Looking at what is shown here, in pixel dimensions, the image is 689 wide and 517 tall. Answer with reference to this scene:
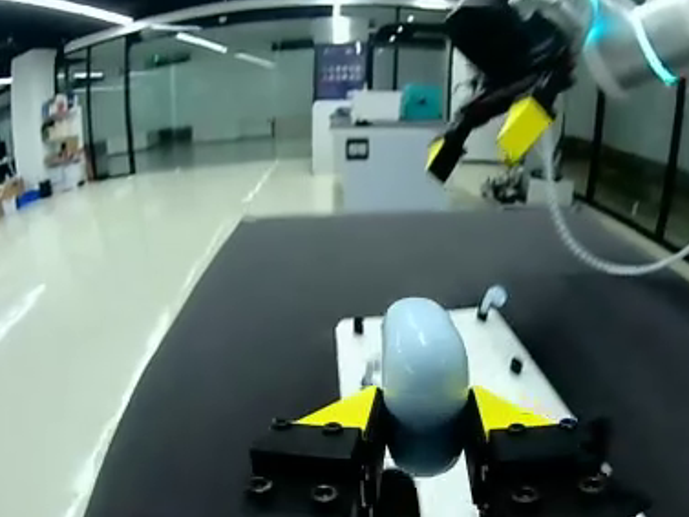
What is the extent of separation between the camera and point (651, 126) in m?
2.218

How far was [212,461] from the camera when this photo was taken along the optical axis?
231mm

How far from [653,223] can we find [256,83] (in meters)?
4.819

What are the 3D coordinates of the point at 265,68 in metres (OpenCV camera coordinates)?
(-1.161, -2.467, 4.630)

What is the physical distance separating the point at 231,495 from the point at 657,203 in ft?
10.781

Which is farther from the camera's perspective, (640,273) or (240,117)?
(240,117)

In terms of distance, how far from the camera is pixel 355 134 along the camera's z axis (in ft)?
8.119

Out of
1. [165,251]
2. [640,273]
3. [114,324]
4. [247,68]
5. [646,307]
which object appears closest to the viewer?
[646,307]

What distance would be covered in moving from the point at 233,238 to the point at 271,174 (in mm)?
3820

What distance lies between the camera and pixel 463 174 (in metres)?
4.155

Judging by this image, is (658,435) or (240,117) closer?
(658,435)

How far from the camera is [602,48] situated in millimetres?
319

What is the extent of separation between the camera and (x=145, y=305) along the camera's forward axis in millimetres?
1857

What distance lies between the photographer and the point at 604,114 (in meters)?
2.795

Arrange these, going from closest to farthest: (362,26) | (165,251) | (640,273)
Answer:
(640,273) → (165,251) → (362,26)

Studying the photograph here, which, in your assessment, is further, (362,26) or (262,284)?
(362,26)

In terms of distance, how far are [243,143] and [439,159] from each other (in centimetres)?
501.0

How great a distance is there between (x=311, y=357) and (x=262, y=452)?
0.266m

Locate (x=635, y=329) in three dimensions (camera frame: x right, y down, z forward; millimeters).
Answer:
(295, 79, 311)

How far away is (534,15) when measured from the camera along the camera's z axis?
26.8 centimetres

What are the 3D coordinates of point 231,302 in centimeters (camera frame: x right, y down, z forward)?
(-13.4, 5.0, 43.5)

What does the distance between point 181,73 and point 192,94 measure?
36.0cm

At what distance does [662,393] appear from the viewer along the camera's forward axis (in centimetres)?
22.4
